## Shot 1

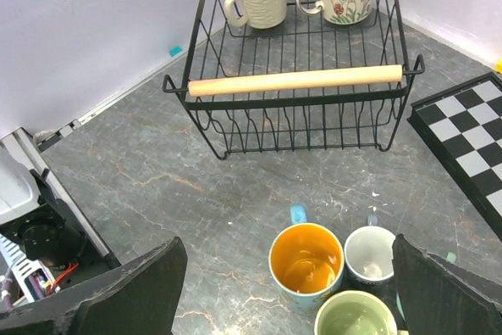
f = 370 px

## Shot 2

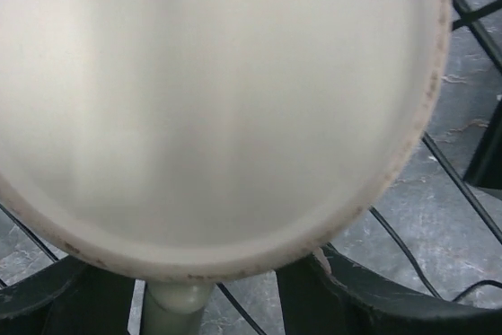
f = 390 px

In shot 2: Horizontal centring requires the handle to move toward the right.
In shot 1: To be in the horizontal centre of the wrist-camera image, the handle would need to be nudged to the left.
